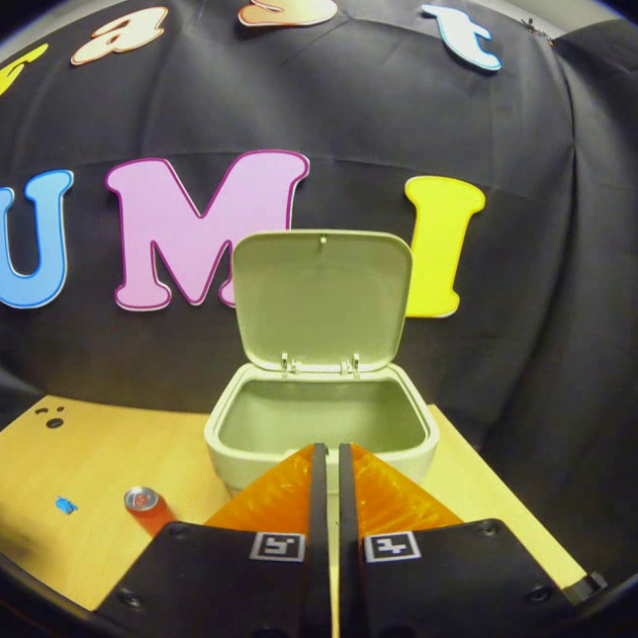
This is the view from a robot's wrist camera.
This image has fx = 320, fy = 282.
Input: Planning a pinch grasp: is the lid at (318,279) narrower than the 100 millimetres finger gap?
Output: No.
Input: How far apart, point to point, are the lid at (318,279) and the can at (146,506) (mm)? Digits only.
Output: 391
Input: How far is the can from me, looking through this camera (mm)? Digits only.
Output: 278
